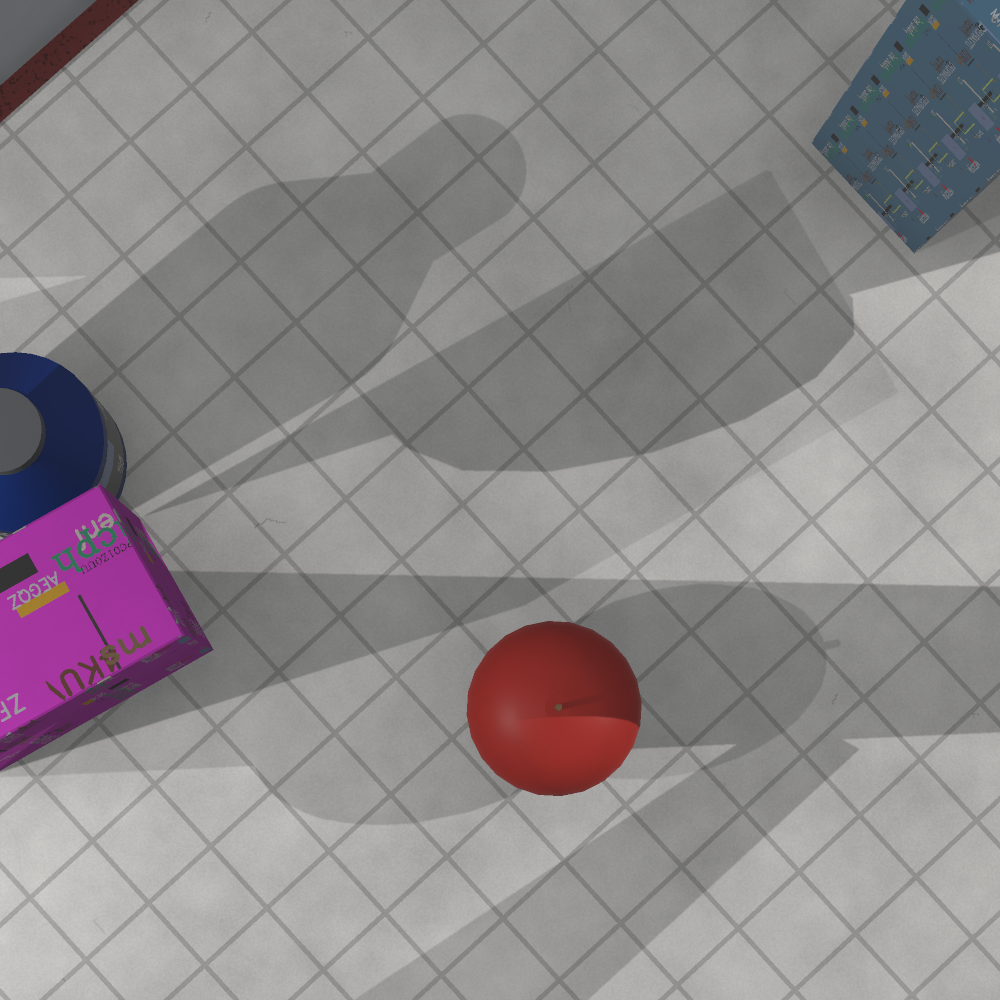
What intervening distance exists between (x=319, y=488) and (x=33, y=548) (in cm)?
19.5

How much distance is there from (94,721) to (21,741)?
3.93 inches

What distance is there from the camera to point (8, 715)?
111.5 centimetres

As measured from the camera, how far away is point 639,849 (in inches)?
50.59

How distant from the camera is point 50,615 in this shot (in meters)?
1.118

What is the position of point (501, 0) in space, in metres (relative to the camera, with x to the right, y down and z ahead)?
(0.001, -0.202, 1.310)

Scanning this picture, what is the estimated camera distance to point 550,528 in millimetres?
1294

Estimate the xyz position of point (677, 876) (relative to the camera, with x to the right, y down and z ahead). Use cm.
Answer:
(7.0, 14.9, 128.5)

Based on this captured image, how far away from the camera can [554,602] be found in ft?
4.237

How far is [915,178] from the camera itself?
1.217 m

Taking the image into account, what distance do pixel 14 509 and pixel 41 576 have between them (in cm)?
6.8

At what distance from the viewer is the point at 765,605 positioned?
1294mm

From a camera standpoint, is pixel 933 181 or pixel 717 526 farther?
pixel 717 526

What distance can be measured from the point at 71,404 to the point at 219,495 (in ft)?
0.398

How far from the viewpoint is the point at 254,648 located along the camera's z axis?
1287 millimetres

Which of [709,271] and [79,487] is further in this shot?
[709,271]

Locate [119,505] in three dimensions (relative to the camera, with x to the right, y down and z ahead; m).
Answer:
(-0.139, 0.002, 1.178)

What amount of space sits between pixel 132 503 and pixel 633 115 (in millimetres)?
255

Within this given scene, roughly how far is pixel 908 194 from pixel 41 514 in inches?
13.86

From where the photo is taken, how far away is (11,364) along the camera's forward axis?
1187 mm
